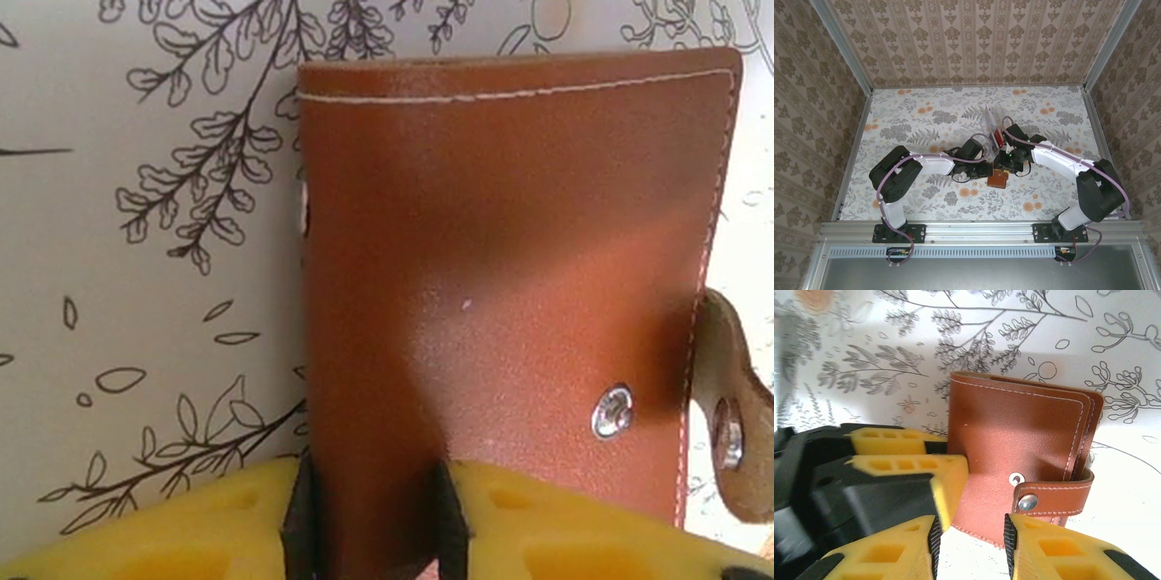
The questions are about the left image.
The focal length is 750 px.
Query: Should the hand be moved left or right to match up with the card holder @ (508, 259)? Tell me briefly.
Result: Right, judging by the image.
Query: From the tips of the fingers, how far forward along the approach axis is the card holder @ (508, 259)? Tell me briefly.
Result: Around 7 mm forward.
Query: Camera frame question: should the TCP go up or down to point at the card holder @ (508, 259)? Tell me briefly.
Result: Looks like up.
